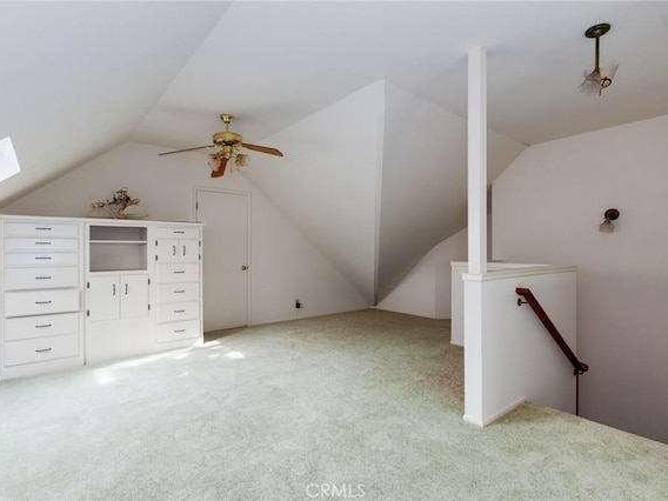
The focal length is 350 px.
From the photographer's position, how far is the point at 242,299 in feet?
17.1

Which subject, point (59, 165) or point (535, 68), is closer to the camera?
point (535, 68)

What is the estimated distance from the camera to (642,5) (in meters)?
1.99

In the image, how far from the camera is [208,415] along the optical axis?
241 centimetres

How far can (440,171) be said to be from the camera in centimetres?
428

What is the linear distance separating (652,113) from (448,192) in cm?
215

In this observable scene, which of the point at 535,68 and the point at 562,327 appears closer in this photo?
the point at 535,68

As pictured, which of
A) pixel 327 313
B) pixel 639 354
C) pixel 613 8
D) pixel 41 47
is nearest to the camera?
pixel 41 47

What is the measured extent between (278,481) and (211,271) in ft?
11.8

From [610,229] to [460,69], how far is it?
9.03 feet

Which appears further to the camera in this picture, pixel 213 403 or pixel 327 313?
pixel 327 313

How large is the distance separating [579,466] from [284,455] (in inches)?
61.1

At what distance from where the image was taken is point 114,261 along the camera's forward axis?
4112 mm

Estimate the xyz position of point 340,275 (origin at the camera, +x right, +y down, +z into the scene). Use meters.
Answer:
(0.12, 0.46, 6.37)

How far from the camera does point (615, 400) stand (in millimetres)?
3936

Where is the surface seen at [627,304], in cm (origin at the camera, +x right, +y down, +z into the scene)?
(328, 60, 390)

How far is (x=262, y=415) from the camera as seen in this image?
7.90ft

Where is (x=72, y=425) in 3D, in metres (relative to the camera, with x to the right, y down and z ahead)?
(-1.70, 1.14, 2.29)

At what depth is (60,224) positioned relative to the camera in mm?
3380

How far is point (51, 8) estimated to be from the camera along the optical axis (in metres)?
1.20

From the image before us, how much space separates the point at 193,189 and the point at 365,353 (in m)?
3.12

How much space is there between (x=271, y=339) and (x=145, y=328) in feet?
4.67

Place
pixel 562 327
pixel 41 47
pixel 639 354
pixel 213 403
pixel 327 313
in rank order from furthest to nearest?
pixel 327 313, pixel 639 354, pixel 562 327, pixel 213 403, pixel 41 47
